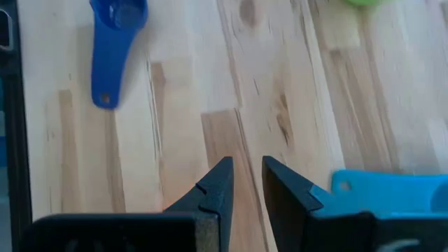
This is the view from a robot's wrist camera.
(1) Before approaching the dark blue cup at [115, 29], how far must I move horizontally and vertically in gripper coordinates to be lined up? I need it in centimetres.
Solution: 12.4 centimetres left, 6.8 centimetres up
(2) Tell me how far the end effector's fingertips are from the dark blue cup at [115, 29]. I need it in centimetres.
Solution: 20.7 centimetres
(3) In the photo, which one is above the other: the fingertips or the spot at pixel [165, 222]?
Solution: The fingertips
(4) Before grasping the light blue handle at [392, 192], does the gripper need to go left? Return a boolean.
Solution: False
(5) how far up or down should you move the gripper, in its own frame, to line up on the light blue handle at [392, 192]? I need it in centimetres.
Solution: 6.7 centimetres down
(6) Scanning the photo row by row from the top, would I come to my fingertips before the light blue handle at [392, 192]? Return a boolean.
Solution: True
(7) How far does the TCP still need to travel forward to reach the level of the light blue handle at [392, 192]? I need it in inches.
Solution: 2.7 inches
